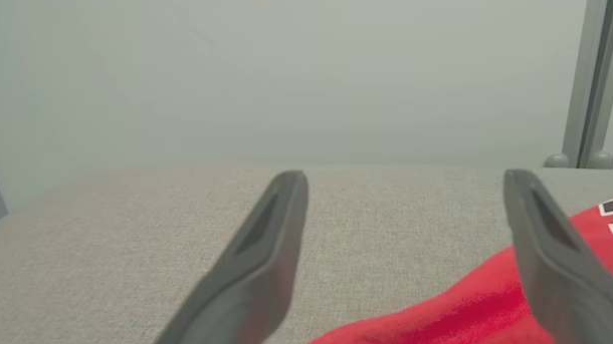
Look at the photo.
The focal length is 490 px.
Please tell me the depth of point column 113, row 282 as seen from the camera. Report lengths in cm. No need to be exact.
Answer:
36 cm.
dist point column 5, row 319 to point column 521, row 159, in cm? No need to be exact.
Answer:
66 cm.
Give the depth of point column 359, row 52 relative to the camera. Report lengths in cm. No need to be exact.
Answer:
72 cm.
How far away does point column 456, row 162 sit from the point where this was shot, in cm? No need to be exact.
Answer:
78 cm.
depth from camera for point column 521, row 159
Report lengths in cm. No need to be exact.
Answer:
74 cm.
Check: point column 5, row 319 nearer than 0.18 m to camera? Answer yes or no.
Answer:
No.
